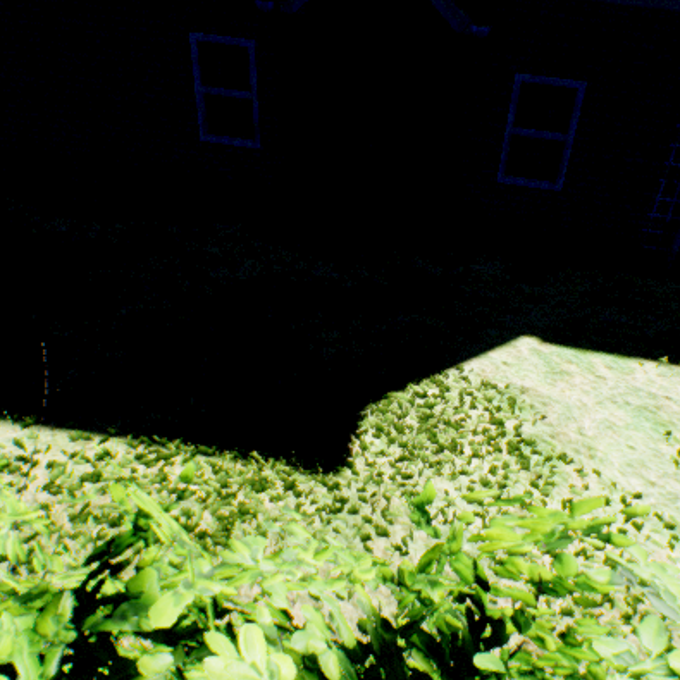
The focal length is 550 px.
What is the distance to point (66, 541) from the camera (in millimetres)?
4136

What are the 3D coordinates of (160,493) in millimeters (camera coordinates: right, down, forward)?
(-1348, 1199, 4503)

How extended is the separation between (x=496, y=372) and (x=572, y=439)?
1199mm

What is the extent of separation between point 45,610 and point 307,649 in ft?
1.94

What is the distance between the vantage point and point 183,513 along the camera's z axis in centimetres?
429

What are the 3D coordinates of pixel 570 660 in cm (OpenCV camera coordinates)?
(77, 107, 171)

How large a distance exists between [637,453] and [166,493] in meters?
4.16

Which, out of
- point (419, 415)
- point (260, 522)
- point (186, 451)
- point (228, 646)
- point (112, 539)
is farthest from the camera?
point (419, 415)

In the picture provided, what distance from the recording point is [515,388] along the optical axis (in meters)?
5.70

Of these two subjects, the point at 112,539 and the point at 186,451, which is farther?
the point at 186,451

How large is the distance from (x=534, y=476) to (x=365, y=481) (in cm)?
149

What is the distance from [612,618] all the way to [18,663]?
11.8 ft

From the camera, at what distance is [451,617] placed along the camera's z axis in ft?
5.41

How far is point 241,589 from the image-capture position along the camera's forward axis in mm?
3770

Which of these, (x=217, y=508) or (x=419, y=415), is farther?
(x=419, y=415)

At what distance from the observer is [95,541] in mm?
4085

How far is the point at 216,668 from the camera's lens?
1.18 meters

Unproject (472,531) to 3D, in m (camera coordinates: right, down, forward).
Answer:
(1.04, 1.49, 4.13)

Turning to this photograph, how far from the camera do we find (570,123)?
7.92 m

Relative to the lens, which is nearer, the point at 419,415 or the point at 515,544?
the point at 515,544

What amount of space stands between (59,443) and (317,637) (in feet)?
14.2

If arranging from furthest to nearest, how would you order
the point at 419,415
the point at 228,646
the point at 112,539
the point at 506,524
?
the point at 419,415, the point at 112,539, the point at 506,524, the point at 228,646

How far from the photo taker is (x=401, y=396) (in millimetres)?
5501
